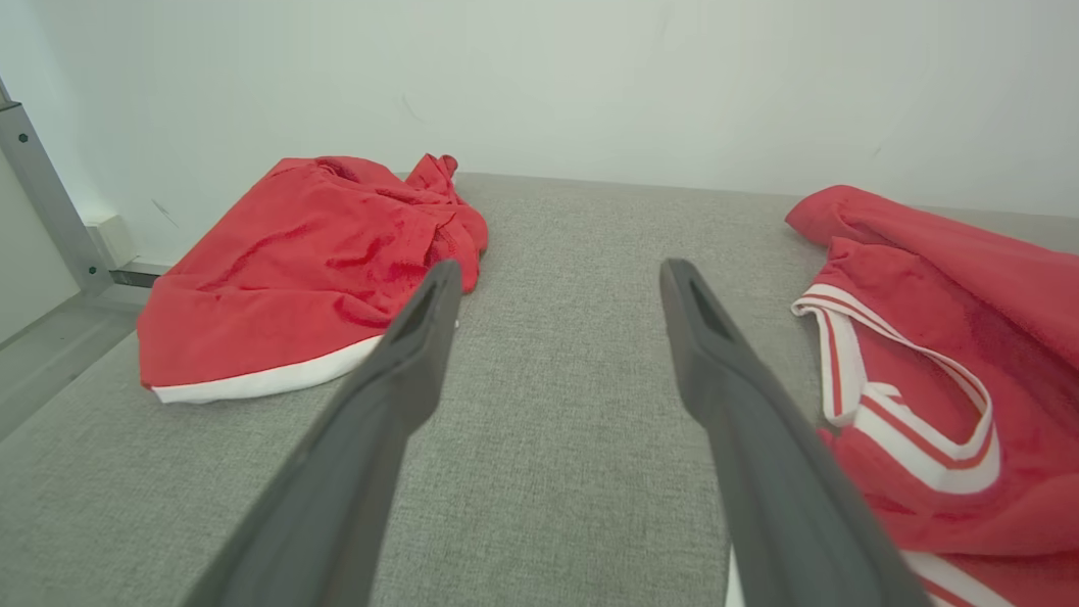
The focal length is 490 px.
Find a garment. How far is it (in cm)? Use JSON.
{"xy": [275, 304], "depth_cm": 26.7}
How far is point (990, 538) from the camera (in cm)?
16.5
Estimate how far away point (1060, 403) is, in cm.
22.7
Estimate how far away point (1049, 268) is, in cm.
25.1
